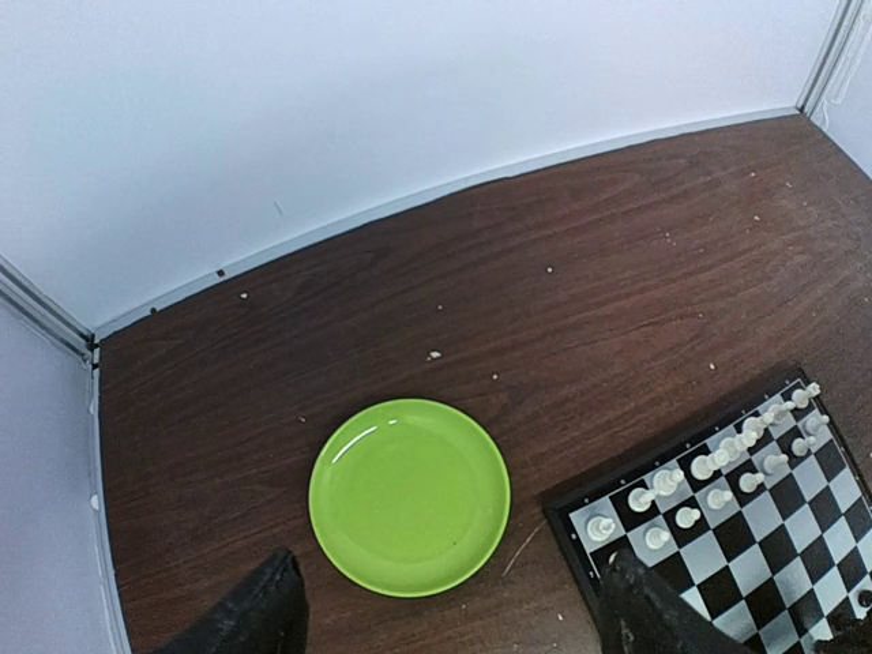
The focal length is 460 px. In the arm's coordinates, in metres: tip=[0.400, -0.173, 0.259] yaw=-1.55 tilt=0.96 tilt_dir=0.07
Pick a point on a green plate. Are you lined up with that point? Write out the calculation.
Green plate: pixel (410, 493)
Spot straight below the gripper: (477, 582)
Gap right in the picture ≈ -0.050 m
Gap up in the picture ≈ 0.067 m
Picture right, in the arm's axes = (cos(yaw), sin(yaw)) = (cos(-1.55), sin(-1.55)) = (0.021, -1.000)
Picture up, in the arm's axes = (-sin(yaw), cos(yaw)) = (1.000, 0.021)
Move = gap right × picture right + gap up × picture up = -0.050 × (0.021, -1.000) + 0.067 × (1.000, 0.021) = (0.066, 0.051) m
New position = tip + move = (0.400, -0.173) + (0.066, 0.051) = (0.466, -0.122) m
Distance to move = √(0.066² + 0.051²) = 0.083 m
Lined up (within 0.02 m)? 0.083 ≥ 0.02, so no
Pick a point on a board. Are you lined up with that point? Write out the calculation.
Board: pixel (773, 566)
Spot straight below the gripper: (477, 582)
Gap right in the picture ≈ 0.235 m
Gap up in the picture ≈ -0.016 m, after correcting for the viewing angle (in raw pixels, the point is above the landing spot)
Picture right, in the arm's axes = (cos(yaw), sin(yaw)) = (cos(-1.55), sin(-1.55)) = (0.021, -1.000)
Picture up, in the arm's axes = (-sin(yaw), cos(yaw)) = (1.000, 0.021)
Move = gap right × picture right + gap up × picture up = 0.235 × (0.021, -1.000) + (-0.016) × (1.000, 0.021) = (-0.011, -0.235) m
New position = tip + move = (0.400, -0.173) + (-0.011, -0.235) = (0.389, -0.408) m
Distance to move = √((-0.011)² + (-0.235)²) = 0.235 m
Lined up (within 0.02 m)? 0.235 ≥ 0.02, so no
